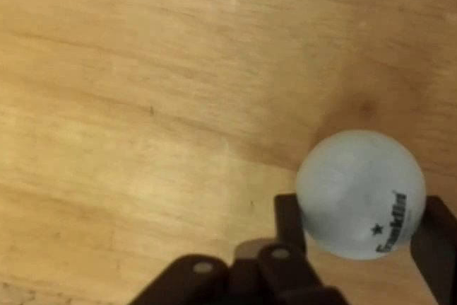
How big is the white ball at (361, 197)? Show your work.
True size ≈ 4.1 cm
Edges: (361, 130), (361, 260)
Apparent size = 260 - 130 = 130 px
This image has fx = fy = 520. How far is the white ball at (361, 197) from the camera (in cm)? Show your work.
Distance = focal length × true size / apparent size = 520 × 4.1 / 130 = 16.4 cm
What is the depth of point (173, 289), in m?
0.11
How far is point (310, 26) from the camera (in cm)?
20.6
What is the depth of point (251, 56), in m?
0.21
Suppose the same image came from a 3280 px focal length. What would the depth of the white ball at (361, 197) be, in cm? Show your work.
Distance = focal length × true size / apparent size = 3280 × 4.1 / 130 = 103.4 cm
